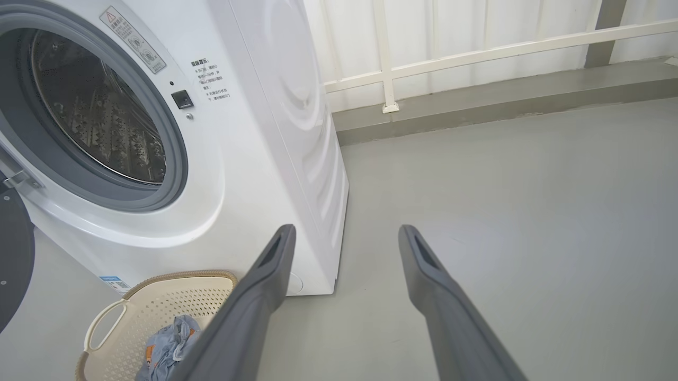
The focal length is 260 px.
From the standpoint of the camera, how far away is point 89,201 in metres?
0.450

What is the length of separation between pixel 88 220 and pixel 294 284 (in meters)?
0.412

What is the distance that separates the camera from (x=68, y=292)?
76.5 cm

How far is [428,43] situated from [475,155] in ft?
1.592

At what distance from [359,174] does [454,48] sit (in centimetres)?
61.6

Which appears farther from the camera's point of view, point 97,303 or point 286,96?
point 97,303

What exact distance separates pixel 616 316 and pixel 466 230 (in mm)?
279

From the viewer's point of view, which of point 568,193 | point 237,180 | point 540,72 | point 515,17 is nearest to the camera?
point 237,180

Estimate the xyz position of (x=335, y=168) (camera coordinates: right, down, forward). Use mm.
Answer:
(-9, -51, 672)

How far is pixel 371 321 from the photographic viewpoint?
0.486m

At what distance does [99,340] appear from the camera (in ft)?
1.495

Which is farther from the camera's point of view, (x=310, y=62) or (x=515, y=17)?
(x=515, y=17)

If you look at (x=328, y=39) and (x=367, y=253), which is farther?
(x=328, y=39)

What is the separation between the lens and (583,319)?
40.1cm

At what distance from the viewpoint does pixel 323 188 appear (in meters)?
0.555

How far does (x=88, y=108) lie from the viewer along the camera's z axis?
19.55 inches

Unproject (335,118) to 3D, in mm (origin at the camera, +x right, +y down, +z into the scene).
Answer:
(-14, -309, 1159)

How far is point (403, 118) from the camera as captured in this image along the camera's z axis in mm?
1030

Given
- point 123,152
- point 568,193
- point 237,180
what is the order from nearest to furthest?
point 237,180 → point 123,152 → point 568,193

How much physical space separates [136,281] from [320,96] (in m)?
0.592

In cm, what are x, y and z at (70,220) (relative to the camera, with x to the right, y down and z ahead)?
(-50.3, 6.0, 47.5)

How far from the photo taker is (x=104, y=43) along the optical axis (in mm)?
291

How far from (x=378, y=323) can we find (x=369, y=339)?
3.3 cm
